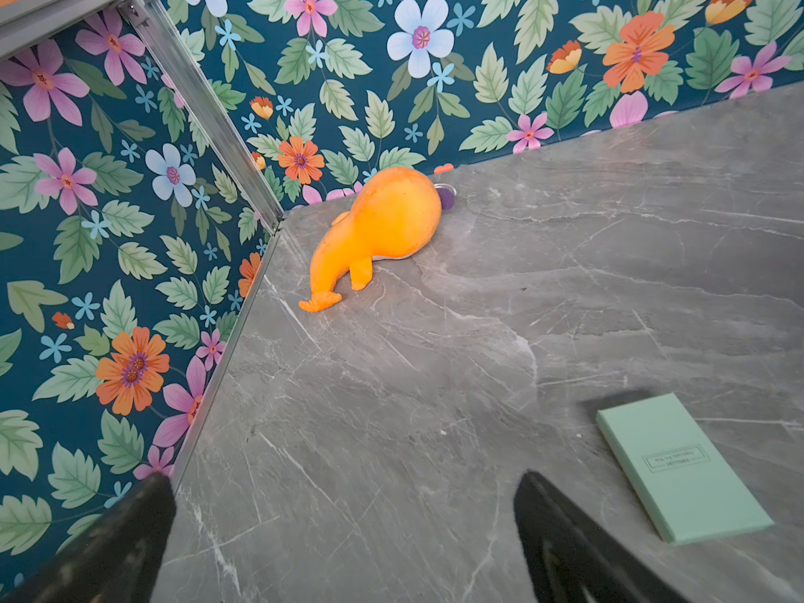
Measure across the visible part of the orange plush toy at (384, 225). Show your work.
Actual size ≈ 22.2 cm
Edge pixels: (310, 311), (427, 178)
Size in the image = sqrt((427 - 310)^2 + (311 - 178)^2) = 177 px
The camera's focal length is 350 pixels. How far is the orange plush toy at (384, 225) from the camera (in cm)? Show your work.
Distance = focal length * actual size / size in the image = 350 * 22.2 / 177 = 43.9 cm
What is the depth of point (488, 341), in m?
0.364
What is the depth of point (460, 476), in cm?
30.0
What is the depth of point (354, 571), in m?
0.288
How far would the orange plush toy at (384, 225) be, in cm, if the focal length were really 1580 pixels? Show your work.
Distance = focal length * actual size / size in the image = 1580 * 22.2 / 177 = 198.2 cm
